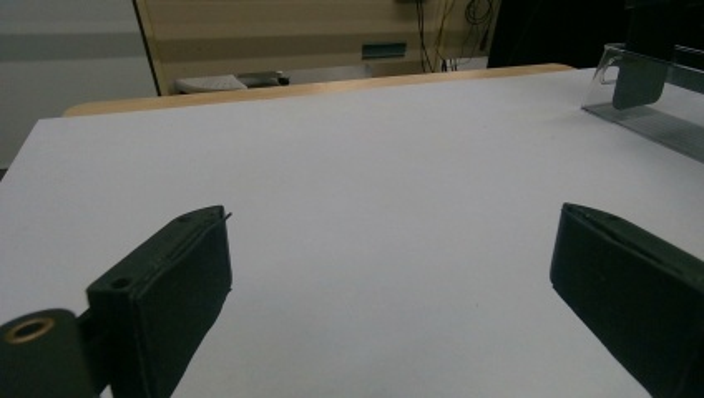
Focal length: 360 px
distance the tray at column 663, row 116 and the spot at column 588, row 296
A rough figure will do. Approximately 39 cm.
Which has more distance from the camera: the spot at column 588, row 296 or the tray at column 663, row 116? The tray at column 663, row 116.
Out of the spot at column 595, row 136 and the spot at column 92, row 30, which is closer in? The spot at column 595, row 136.
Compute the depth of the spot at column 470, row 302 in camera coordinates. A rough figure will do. Approximately 19 cm.
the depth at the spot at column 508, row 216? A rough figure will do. Approximately 25 cm.
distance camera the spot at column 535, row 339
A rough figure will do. Approximately 17 cm.
